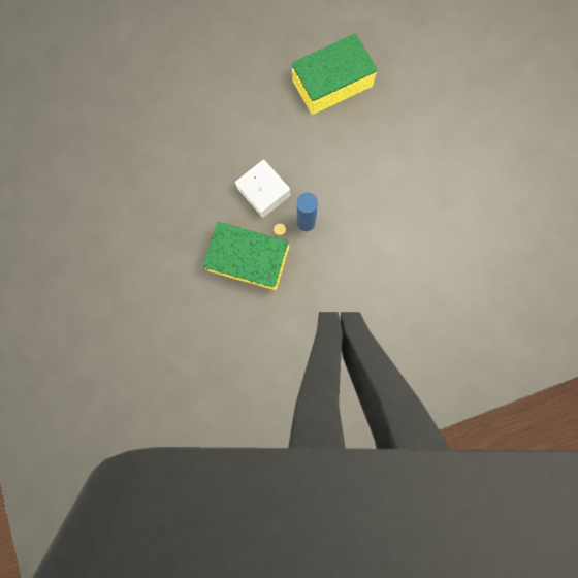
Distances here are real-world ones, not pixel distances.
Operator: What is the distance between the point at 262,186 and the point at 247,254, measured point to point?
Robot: about 4.3 in
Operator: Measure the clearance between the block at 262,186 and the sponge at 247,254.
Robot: about 1.3 in
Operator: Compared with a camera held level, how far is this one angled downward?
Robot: about 81°
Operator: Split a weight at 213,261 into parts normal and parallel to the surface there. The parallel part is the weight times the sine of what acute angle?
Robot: about 0°
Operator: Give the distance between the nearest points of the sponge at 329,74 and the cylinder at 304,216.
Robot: about 6.6 in
